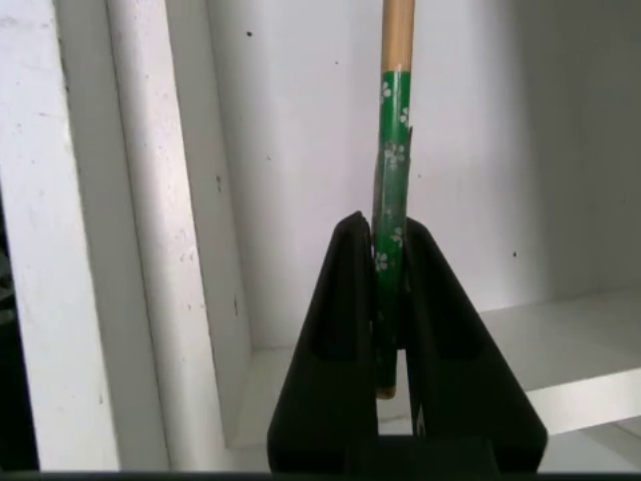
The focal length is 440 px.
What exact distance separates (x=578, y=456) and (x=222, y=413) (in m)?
0.164

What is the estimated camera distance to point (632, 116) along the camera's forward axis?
0.281m

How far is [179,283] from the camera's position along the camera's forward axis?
14.1cm

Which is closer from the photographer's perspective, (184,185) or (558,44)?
(184,185)

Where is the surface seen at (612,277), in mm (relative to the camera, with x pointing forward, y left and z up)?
(282, -200, -25)

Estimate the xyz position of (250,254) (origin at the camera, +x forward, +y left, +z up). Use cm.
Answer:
(27.9, 4.4, -0.9)

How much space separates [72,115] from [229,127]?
173 mm

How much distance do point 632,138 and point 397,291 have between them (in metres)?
0.275

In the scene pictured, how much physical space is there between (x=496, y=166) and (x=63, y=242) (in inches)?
9.93

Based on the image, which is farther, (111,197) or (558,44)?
(558,44)

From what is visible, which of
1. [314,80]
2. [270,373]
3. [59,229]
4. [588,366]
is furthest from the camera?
[314,80]

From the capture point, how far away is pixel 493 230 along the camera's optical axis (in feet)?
0.918

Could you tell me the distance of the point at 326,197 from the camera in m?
0.274

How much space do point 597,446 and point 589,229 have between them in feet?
0.503

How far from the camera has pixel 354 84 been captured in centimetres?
27.4

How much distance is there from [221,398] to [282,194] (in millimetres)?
154

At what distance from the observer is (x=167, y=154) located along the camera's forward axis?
14.0 centimetres

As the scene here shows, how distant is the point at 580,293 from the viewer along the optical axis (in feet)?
0.924

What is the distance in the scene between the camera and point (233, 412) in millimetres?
162

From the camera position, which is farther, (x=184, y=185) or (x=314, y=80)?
(x=314, y=80)

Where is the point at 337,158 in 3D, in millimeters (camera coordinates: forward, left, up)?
(274, -11, 52)

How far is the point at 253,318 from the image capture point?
278 mm

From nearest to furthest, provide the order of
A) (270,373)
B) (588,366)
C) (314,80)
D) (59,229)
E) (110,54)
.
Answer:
(59,229) < (110,54) < (588,366) < (270,373) < (314,80)
